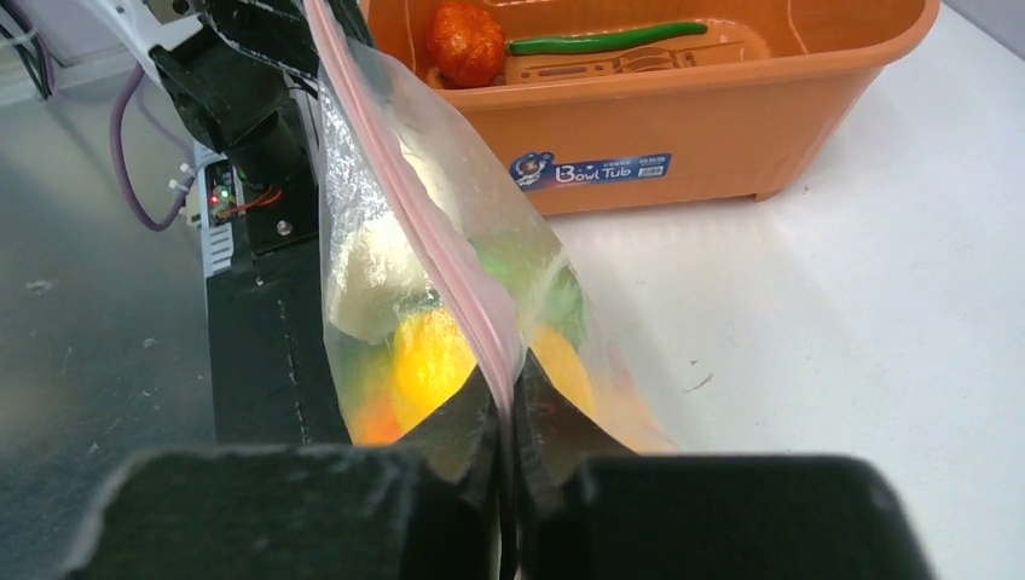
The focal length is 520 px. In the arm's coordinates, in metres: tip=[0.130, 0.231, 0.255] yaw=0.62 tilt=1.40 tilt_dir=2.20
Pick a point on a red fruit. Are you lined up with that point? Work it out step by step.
Red fruit: pixel (464, 35)
Spot straight below the gripper: (509, 356)
Error right in the image ≈ -0.057 m
Error up in the image ≈ 0.398 m
Image right, in the arm's axes = (cos(yaw), sin(yaw)) = (cos(0.62), sin(0.62)) = (0.814, 0.581)
Image up, in the arm's axes = (-sin(yaw), cos(yaw)) = (-0.581, 0.814)
Move = error right × image right + error up × image up = -0.057 × (0.814, 0.581) + 0.398 × (-0.581, 0.814) = (-0.278, 0.291) m
Goal = tip + move = (0.130, 0.231) + (-0.278, 0.291) = (-0.148, 0.522) m
Distance to move = √((-0.278)² + 0.291²) = 0.402 m
Lined up (within 0.02 m)? 0.402 ≥ 0.02, so no
